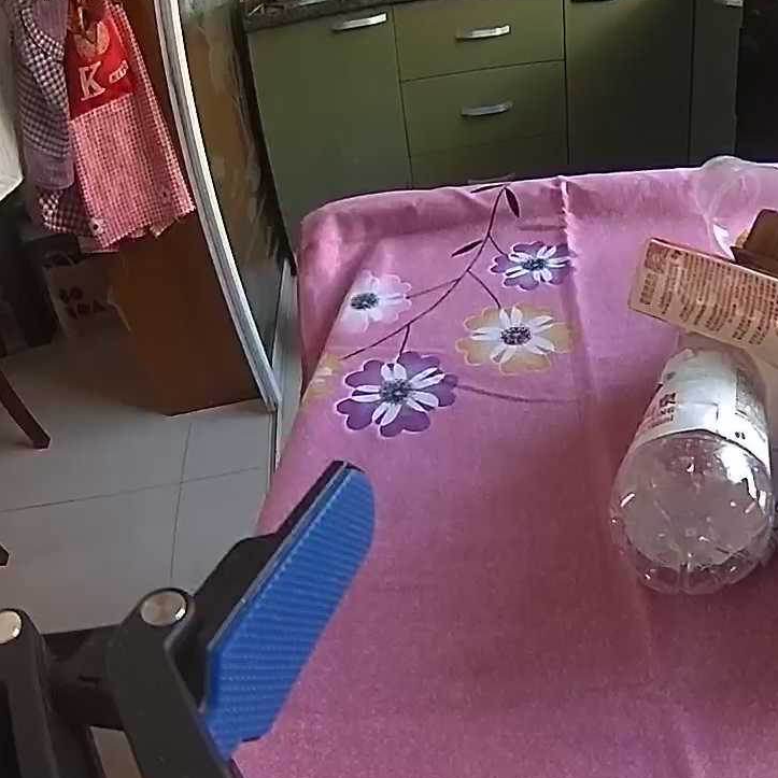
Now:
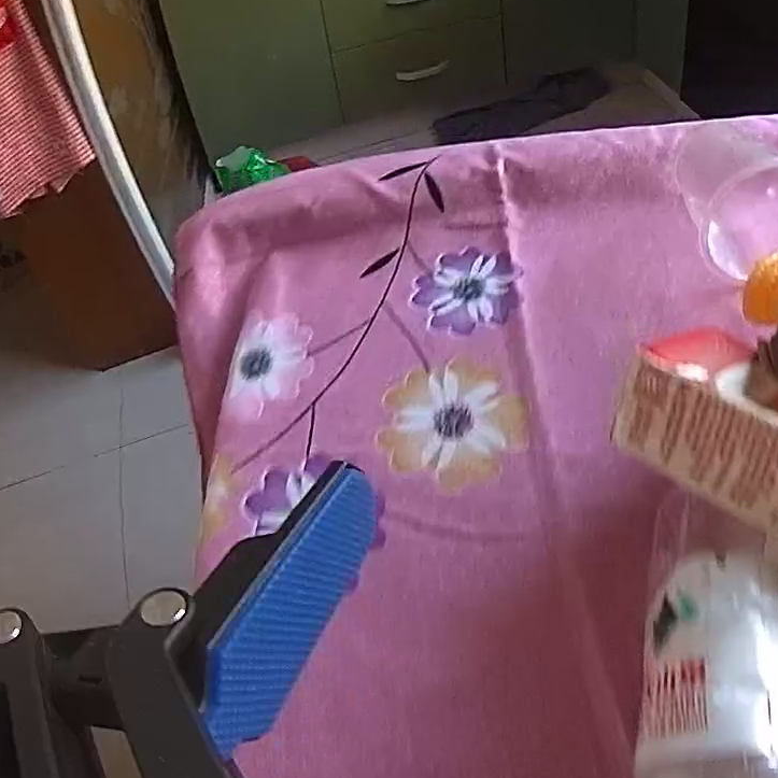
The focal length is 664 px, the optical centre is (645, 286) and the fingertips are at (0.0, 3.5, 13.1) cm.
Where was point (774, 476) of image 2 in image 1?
[735, 306]
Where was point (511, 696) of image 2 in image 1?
[537, 498]
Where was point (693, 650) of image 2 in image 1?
[668, 391]
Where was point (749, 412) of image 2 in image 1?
[719, 264]
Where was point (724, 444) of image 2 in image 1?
[702, 290]
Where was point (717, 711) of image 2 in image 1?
[680, 413]
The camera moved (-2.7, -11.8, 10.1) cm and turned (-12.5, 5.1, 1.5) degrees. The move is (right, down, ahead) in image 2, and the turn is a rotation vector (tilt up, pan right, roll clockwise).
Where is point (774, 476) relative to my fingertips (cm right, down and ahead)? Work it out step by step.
In image 1: (735, 306)
Lens distortion: small
With the camera's turn undone = (735, 306) rotated by (12.5, -5.1, -1.5) degrees = (675, 158)
Shift in y = 158 - 476 = -318 px
Pixels from centre = 158 - 286 = -128 px
Depth = (focal length * move down - pixels from centre * move ahead) / shift = (664 * (-11.8) - (-128) * 10.1) / (-318) = (-7835.2 - (-1292.8)) / (-318) = -6542.4 / (-318) = 20.6 cm
Right of the camera ≈ 4.2 cm
Down from the camera ≈ 6.1 cm
Offset = (right, down, depth) - fingertips = (4.2, 6.1, 20.6) - (0.0, 3.5, 13.1) = (4.2, 2.6, 7.5) cm
Between the fingers? no
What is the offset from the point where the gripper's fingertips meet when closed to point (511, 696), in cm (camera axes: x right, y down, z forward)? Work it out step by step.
In image 1: (537, 498)
Lens distortion: too large to triangulate
Depth by eye ≈ 21.0 cm
Right of the camera ≈ -5.0 cm
Down from the camera ≈ 15.3 cm
Offset = (right, down, depth) - fingertips = (-5.0, 15.3, 21.0) - (0.0, 3.5, 13.1) = (-5.0, 11.8, 7.9) cm
Between the fingers? no
